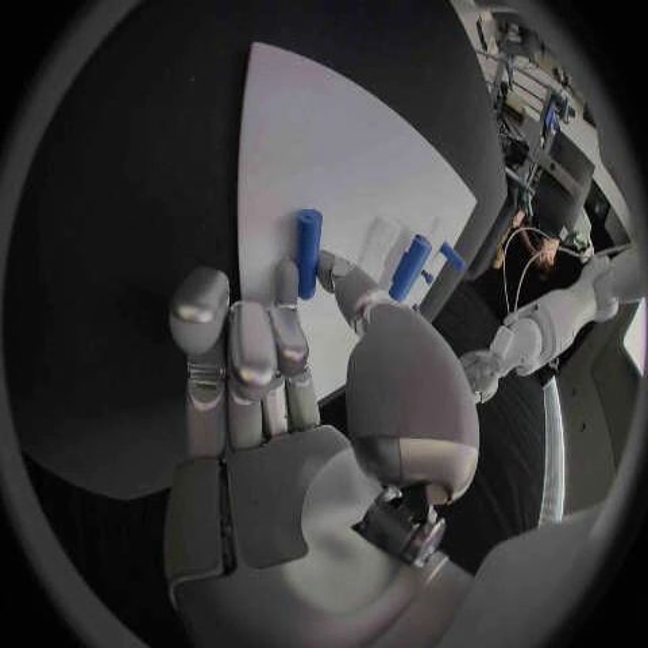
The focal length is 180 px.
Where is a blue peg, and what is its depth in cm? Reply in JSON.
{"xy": [307, 251], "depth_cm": 11.4}
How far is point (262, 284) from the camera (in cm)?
12.0
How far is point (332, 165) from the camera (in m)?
0.094
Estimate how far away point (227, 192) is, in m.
0.077
